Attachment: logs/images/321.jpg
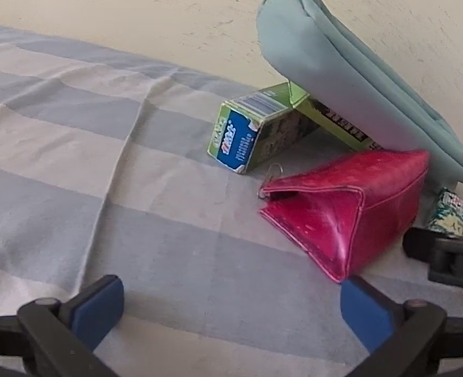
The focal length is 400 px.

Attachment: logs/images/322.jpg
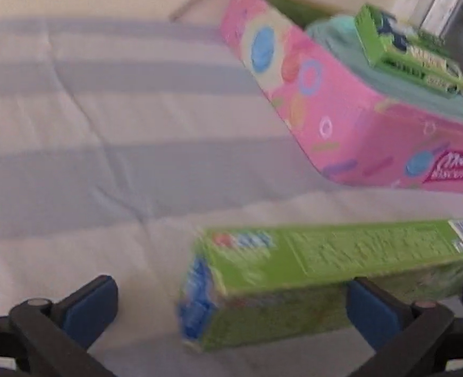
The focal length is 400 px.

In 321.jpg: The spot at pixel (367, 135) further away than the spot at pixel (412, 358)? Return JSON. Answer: {"result": true}
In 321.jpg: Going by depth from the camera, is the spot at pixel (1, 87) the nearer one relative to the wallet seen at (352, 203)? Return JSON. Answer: {"result": false}
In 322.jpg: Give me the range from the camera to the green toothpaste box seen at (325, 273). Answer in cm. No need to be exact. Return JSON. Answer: {"result_cm": 14}
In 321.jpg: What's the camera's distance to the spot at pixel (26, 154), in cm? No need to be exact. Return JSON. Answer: {"result_cm": 20}
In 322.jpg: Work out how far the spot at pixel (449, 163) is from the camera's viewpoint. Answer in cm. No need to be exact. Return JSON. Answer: {"result_cm": 29}
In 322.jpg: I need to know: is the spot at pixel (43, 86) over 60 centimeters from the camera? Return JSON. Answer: {"result": false}
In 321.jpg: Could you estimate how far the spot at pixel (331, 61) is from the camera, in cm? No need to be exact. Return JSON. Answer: {"result_cm": 20}
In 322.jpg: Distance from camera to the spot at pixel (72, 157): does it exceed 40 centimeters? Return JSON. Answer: {"result": false}
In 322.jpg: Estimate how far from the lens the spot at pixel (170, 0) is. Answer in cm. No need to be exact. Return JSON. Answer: {"result_cm": 43}
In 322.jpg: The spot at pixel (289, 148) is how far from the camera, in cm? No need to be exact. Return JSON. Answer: {"result_cm": 28}
